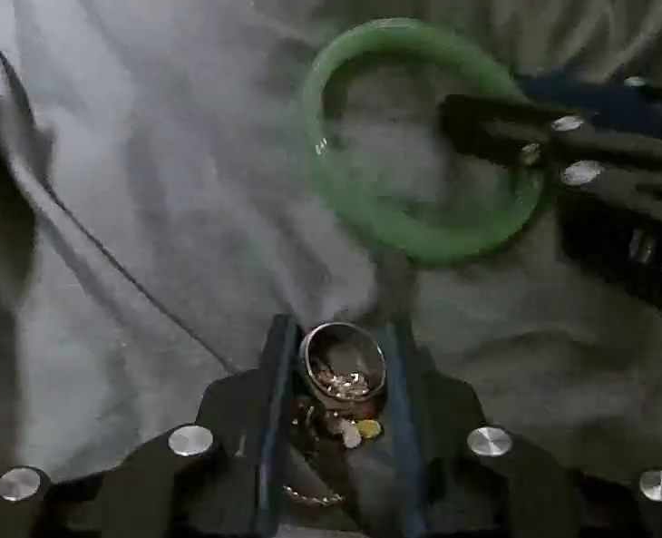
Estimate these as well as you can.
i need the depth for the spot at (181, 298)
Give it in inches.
4.8 inches
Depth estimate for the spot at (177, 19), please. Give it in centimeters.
14.5 centimeters
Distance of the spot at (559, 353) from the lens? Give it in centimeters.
13.3 centimeters
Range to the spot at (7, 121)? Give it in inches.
4.8 inches
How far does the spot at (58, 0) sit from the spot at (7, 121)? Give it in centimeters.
4.8 centimeters
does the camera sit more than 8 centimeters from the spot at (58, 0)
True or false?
true
